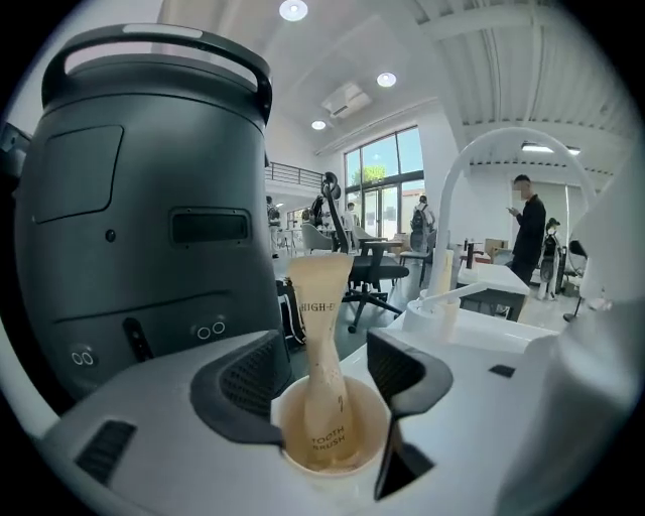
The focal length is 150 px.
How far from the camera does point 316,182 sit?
6.508 metres

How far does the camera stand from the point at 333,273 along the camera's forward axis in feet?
0.342

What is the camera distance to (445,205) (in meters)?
0.164

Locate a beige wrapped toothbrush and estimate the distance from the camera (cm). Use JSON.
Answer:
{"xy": [326, 342], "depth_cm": 10.0}

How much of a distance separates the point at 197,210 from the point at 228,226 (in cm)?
5.2

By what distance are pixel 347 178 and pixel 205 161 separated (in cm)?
684.0

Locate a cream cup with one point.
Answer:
(369, 427)

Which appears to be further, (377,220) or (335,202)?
(377,220)

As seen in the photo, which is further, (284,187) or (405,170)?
(284,187)

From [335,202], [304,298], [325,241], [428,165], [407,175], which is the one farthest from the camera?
[407,175]

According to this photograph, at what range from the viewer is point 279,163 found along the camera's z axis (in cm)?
500.8

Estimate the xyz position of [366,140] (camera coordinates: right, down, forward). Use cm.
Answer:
(162.1, -439.4, 475.2)

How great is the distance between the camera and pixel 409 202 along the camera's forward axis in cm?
435.0

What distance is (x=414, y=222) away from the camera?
2.935 meters

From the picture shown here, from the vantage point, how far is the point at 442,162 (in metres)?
3.125

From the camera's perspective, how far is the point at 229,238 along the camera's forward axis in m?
0.213

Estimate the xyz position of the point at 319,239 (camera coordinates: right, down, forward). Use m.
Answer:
(-0.030, -0.185, 1.510)

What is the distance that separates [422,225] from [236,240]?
340.8cm

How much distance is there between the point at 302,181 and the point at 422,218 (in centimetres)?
489.6
